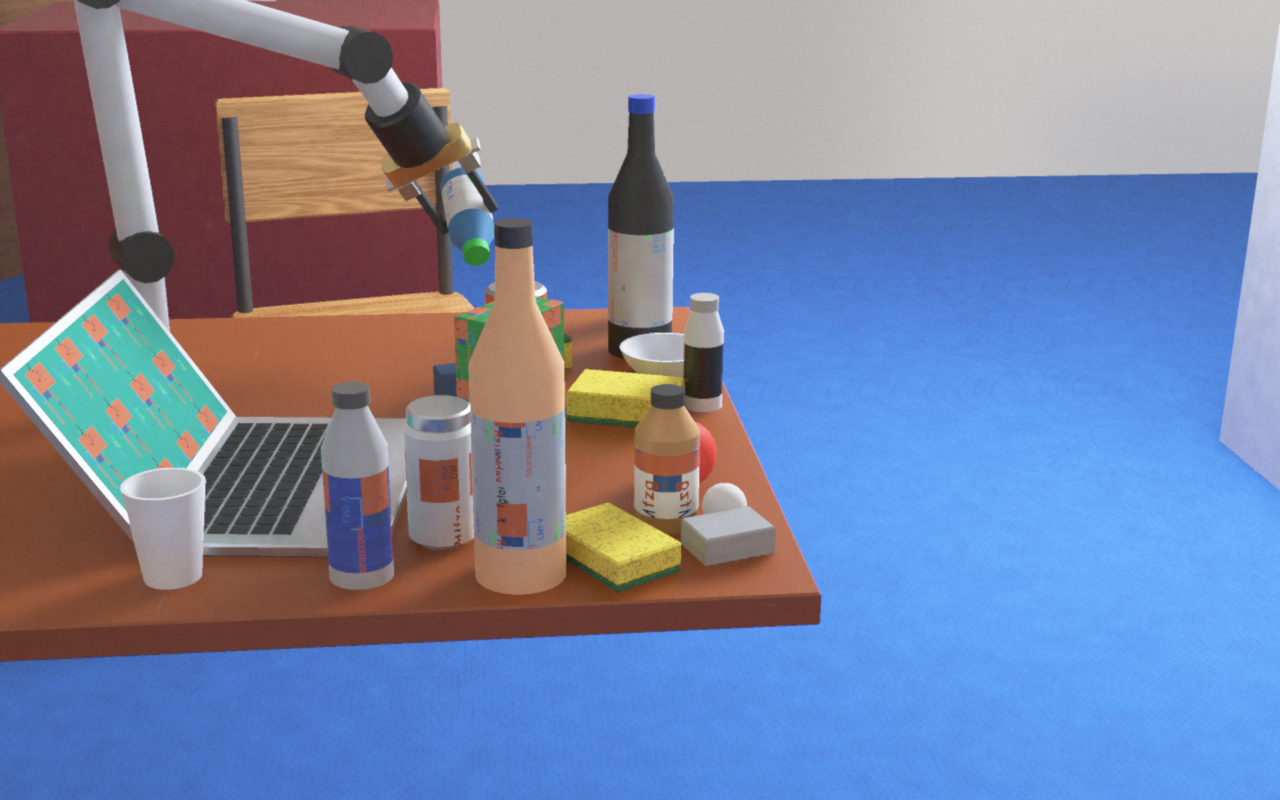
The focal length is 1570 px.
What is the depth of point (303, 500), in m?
1.422
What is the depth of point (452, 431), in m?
1.322
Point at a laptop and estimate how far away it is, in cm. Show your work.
Pixel: (173, 417)
Edges: (33, 341), (326, 546)
Apparent size = √((326 − 33)² + (546 − 341)²) = 358 px
Physical size ≈ 31.1 cm
Depth = focal length × physical size ÷ apparent size = 1570 × 31.1 ÷ 358 = 136.4 cm
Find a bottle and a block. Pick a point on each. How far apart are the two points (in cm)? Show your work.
Bottle: pixel (666, 461), depth ≈ 136.7 cm
Block: pixel (728, 536), depth ≈ 133.0 cm
Difference in the image plane ≈ 8.1 cm
Depth difference = 136.7 − 133.0 = 3.7 cm
Total distance = √(difference in the image plane² + depth difference²) = √(8.1² + 3.7²) = 8.9 cm
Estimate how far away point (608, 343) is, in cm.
186.2
